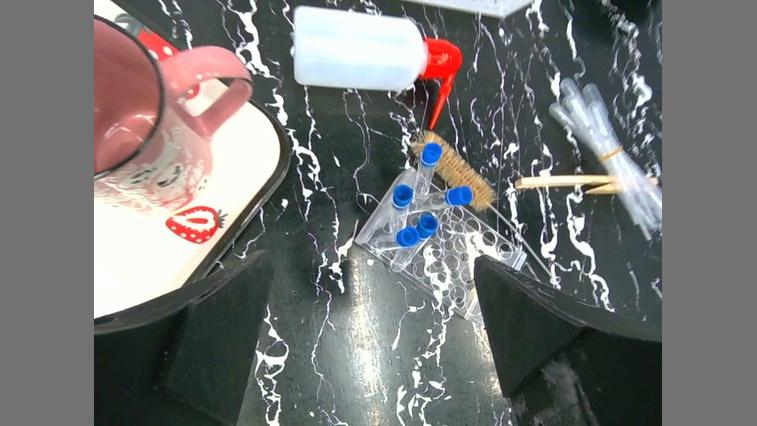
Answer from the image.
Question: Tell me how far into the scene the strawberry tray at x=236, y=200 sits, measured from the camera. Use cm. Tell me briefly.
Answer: Looks like 27.9 cm.

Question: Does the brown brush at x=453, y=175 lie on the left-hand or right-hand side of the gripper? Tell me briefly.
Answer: Right for the brown brush at x=453, y=175.

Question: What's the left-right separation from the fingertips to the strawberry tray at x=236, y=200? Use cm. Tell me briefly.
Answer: Close to 11.4 cm left.

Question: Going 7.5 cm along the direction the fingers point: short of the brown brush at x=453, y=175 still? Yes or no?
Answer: Yes.

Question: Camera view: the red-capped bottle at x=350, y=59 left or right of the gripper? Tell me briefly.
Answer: The red-capped bottle at x=350, y=59? left.

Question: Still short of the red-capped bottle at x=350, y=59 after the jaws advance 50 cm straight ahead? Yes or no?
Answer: No.

